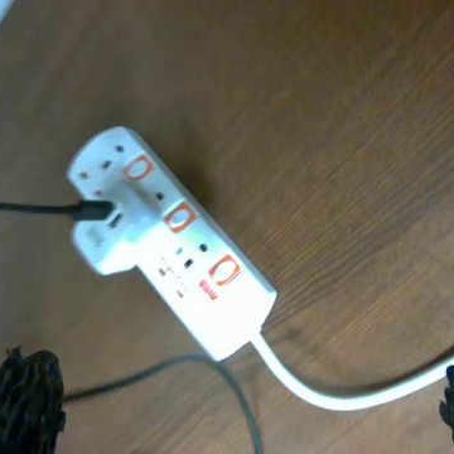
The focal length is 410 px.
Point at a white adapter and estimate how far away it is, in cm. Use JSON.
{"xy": [159, 235], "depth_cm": 31.8}
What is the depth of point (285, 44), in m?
0.316
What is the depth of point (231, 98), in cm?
33.1
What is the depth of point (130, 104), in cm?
36.3
